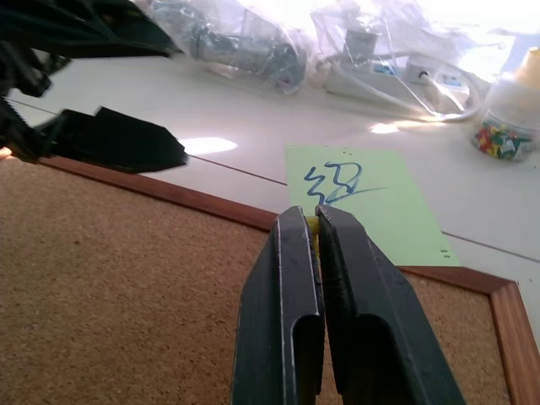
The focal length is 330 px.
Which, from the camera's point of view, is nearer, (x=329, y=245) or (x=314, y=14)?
(x=329, y=245)

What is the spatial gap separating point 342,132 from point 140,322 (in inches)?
10.93

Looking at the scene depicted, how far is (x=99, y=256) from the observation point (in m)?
0.200

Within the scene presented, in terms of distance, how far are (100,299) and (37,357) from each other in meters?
0.036

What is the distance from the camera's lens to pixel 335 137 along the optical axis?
1.147 feet

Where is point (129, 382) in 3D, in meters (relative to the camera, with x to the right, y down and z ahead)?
(-0.062, 0.082, 0.148)

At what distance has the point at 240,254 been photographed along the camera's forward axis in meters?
0.213

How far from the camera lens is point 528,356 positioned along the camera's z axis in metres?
0.171

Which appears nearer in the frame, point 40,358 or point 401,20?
point 40,358

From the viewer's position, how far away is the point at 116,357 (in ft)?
0.512

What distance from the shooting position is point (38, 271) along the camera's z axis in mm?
188

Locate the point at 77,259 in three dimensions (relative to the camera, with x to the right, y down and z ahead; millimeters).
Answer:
(-113, 35, 197)

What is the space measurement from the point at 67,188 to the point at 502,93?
1.328 feet

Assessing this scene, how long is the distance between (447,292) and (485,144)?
0.715 ft

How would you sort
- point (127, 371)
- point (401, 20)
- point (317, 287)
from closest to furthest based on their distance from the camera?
point (317, 287)
point (127, 371)
point (401, 20)

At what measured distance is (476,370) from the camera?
0.166 metres

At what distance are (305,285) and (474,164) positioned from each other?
1.130ft

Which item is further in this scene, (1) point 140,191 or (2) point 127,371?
(1) point 140,191

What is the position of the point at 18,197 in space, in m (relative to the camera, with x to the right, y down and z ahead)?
(-0.175, -0.003, 0.232)

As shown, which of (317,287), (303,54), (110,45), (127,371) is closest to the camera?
(317,287)

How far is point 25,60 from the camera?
0.462 ft

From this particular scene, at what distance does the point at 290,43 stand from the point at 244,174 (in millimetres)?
235

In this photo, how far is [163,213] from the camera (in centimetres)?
23.3
